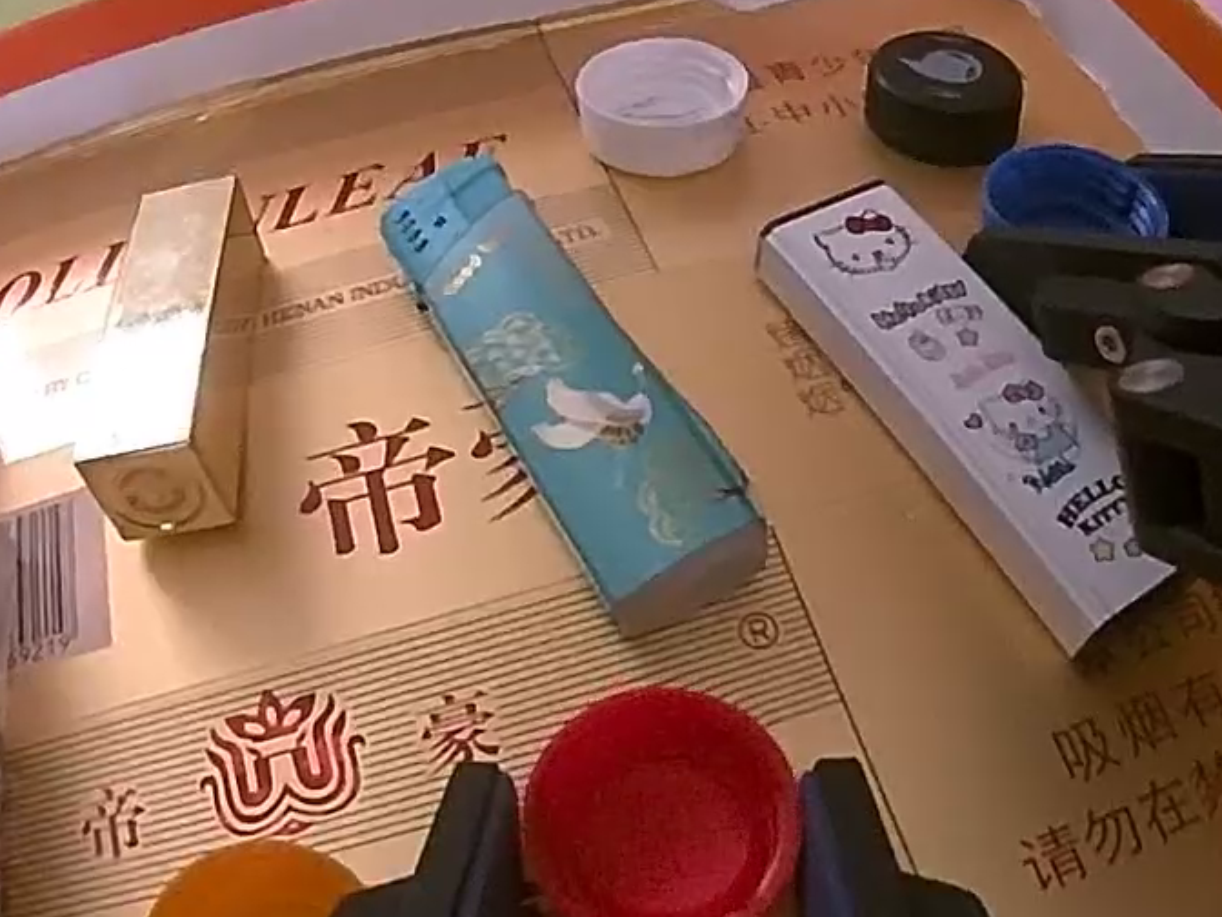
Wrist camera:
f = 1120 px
Operator: If the picture were mirrored top-to-bottom, would the black cap at (944, 91) then sit nearer the top edge than the red bottle cap at (661, 806)?
Robot: no
Operator: Using clock directions with 12 straight ahead, is the gold box at (155, 453) nearer 9 o'clock or 3 o'clock for someone in front of the camera facing it?
Robot: 3 o'clock
Operator: If the two were slid sideways, each keeping its distance from the camera, until they overlapped in the picture, which of the black cap at (944, 91) or the red bottle cap at (661, 806) would be partly hidden?
Robot: the black cap
Operator: Which of the black cap at (944, 91) or the red bottle cap at (661, 806) has the larger y coordinate if y increases upward in the image?
Robot: the black cap
Operator: If someone wrongly assumed the red bottle cap at (661, 806) and the black cap at (944, 91) were equally far from the camera, would they underestimate or overestimate how big the black cap at (944, 91) is compared with the red bottle cap at (661, 806)?
Robot: underestimate
Operator: After a horizontal flip of the picture, which one should I tell a viewer is the leftmost, the red bottle cap at (661, 806) or the black cap at (944, 91)?
Robot: the black cap
